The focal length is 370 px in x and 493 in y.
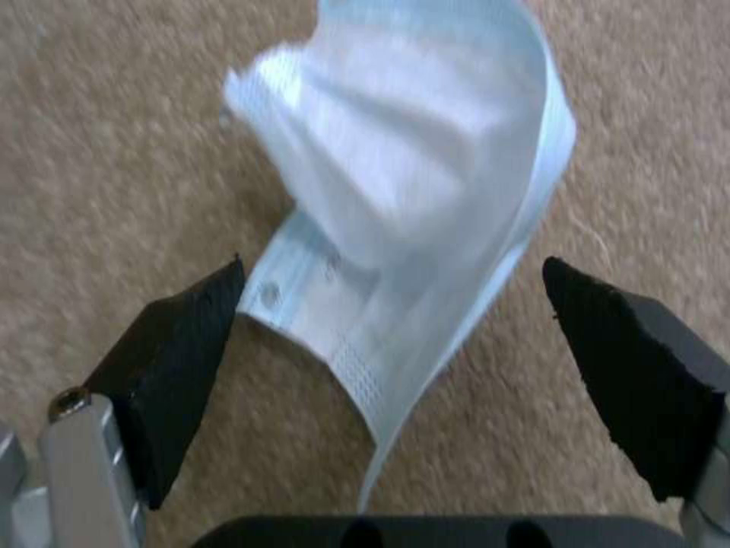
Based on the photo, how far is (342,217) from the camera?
137mm

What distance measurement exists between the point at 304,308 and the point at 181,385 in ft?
0.185

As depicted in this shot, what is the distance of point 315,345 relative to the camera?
0.136 m

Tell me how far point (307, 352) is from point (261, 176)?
0.200ft

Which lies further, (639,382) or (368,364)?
(368,364)

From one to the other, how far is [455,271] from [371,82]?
0.060 m

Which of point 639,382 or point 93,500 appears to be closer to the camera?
point 93,500

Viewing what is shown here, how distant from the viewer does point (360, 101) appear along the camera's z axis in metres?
0.138

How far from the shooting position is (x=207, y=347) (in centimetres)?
9.8

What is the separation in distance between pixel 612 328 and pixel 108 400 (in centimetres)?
11.5

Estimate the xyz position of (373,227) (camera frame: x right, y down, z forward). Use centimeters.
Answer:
(0.3, -1.2, 13.4)

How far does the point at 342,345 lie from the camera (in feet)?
0.447

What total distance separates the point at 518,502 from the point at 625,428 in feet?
0.157

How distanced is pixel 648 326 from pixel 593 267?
72 millimetres

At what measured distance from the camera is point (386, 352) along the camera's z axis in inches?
5.26

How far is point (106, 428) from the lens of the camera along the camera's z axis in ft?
0.218

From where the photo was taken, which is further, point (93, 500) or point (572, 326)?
point (572, 326)

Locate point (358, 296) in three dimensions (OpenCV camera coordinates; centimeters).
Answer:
(-0.2, 0.7, 14.0)

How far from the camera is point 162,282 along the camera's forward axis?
0.465ft

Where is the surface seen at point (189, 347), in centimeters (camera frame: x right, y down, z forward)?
(-4.2, 1.4, 9.0)

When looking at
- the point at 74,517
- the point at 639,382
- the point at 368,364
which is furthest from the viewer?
the point at 368,364

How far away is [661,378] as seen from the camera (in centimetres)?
8.0

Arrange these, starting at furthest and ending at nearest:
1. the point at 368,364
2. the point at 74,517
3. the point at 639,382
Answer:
the point at 368,364 > the point at 639,382 > the point at 74,517
